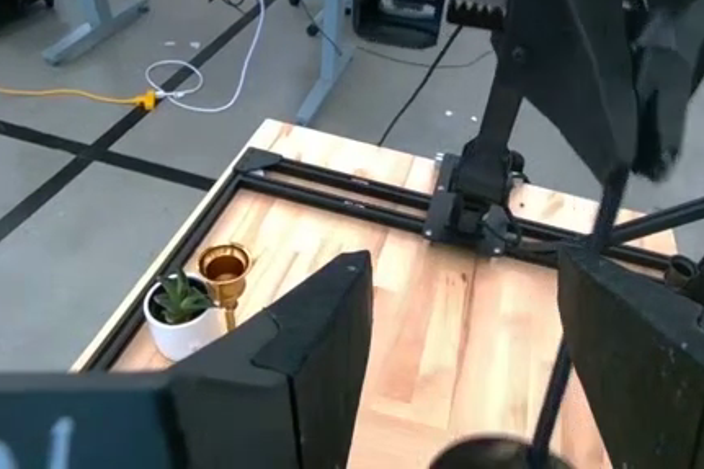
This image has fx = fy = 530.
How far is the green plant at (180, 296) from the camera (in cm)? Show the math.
Actual size ≈ 5.6 cm
Endpoints: (170, 275), (191, 319)
Apparent size = √((191 - 170)² + (319 - 275)²) = 49 px
Depth = focal length · actual size / apparent size = 530 · 5.6 / 49 = 60.6 cm
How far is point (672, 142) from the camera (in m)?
0.132
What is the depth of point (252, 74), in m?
2.651
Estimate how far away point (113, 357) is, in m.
0.601
